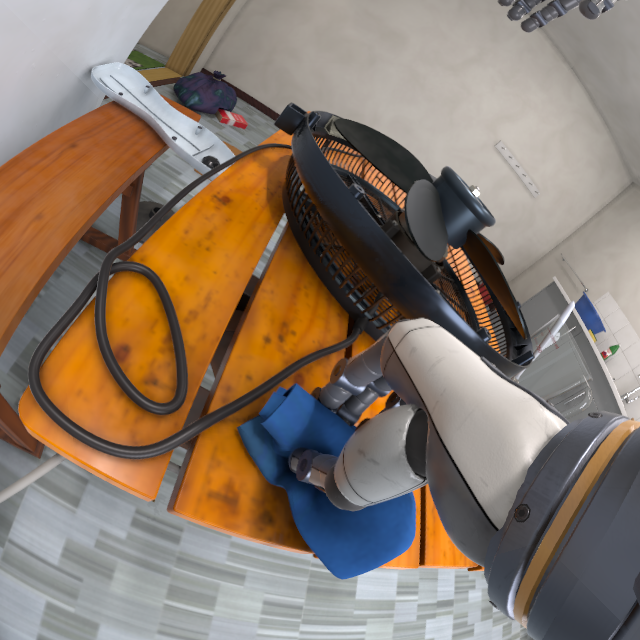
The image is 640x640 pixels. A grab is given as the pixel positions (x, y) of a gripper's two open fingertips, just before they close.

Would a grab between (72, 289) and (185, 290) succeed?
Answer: Yes

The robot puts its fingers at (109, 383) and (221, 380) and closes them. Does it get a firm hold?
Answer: No

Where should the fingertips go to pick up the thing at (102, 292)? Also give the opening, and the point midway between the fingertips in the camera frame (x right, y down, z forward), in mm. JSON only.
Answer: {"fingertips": [[82, 330], [191, 335]], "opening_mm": 67, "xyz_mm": [-103, 8, 167]}

